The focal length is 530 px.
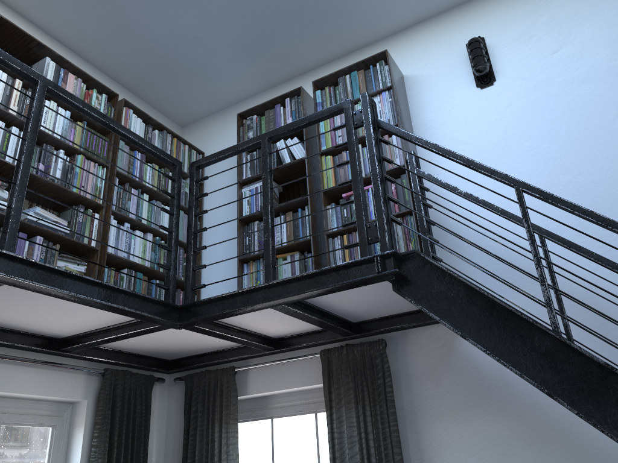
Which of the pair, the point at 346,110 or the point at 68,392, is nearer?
the point at 346,110

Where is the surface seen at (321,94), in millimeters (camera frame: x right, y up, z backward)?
(84, 781, -3623)

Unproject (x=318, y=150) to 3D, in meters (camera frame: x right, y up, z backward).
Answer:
(0.06, 0.38, -3.41)

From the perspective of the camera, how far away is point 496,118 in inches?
126

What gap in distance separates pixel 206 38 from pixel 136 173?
1.07m

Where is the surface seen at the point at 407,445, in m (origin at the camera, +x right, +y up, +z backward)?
(0.51, -1.22, -2.77)

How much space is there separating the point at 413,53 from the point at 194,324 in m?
2.33

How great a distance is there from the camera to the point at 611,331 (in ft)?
8.18

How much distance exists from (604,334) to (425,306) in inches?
40.5

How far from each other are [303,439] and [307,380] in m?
0.37

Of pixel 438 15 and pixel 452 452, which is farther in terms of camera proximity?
pixel 438 15

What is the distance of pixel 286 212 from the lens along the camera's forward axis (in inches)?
138

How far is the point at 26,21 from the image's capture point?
3507mm

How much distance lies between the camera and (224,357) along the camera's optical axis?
11.5 ft

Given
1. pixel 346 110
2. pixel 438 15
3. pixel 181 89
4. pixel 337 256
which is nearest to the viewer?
pixel 346 110

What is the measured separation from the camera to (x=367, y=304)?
9.10 ft

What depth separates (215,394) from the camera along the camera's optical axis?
3.38 m

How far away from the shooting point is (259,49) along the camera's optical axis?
389 cm

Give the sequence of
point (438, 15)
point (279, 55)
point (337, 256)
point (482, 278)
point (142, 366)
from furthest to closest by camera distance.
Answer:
point (279, 55) → point (438, 15) → point (142, 366) → point (337, 256) → point (482, 278)

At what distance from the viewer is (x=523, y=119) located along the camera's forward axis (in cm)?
310

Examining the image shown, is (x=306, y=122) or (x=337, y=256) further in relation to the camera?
(x=337, y=256)

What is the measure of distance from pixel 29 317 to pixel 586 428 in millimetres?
2662

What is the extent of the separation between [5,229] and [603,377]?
214 cm
